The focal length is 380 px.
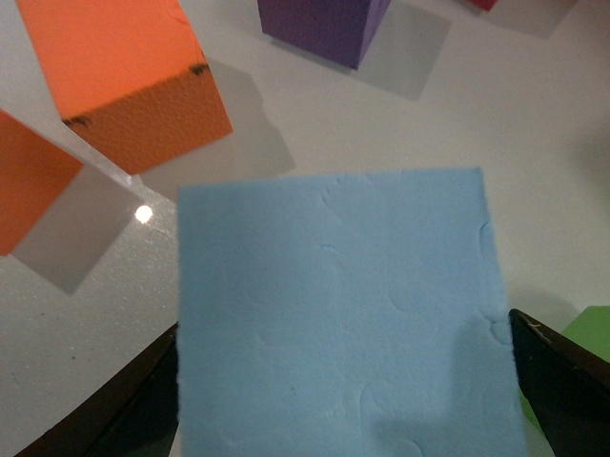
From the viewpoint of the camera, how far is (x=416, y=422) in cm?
6.5

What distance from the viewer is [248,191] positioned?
2.87 inches

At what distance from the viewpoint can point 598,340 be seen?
15.2 cm

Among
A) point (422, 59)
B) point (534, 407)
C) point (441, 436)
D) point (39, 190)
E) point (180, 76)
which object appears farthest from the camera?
point (422, 59)

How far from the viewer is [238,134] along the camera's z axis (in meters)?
0.204

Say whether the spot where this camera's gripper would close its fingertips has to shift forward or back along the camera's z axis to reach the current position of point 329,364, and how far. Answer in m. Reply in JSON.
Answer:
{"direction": "back", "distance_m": 0.036}

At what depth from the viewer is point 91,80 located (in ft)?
0.458

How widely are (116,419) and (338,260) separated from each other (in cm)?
4.8

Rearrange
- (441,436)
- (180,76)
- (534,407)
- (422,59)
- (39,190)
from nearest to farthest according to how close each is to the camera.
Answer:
(441,436), (534,407), (180,76), (39,190), (422,59)

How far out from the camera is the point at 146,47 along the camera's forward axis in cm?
14.3

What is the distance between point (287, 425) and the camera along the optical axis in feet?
0.209

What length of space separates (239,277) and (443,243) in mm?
38

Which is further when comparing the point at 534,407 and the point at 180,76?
the point at 180,76

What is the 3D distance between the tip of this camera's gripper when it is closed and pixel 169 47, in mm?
118

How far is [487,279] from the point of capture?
69 millimetres

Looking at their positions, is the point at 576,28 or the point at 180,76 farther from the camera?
the point at 576,28

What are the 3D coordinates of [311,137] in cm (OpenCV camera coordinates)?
(0.4, -5.2, 20.4)

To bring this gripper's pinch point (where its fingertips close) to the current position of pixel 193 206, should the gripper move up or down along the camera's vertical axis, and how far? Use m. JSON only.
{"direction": "up", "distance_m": 0.027}

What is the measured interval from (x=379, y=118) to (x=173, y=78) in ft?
0.365

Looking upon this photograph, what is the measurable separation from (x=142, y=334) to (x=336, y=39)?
0.174 meters

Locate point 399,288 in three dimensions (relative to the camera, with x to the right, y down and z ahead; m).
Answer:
(0.017, 0.010, 0.069)

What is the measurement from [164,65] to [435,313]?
0.131 metres

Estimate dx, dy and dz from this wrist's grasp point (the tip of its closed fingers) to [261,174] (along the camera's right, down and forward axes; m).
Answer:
(-0.031, -0.052, 0.097)

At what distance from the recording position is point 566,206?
19.5 centimetres

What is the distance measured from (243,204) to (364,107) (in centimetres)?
15.7

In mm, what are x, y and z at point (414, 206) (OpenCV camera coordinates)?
(21, -5, 72)

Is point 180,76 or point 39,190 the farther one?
point 39,190
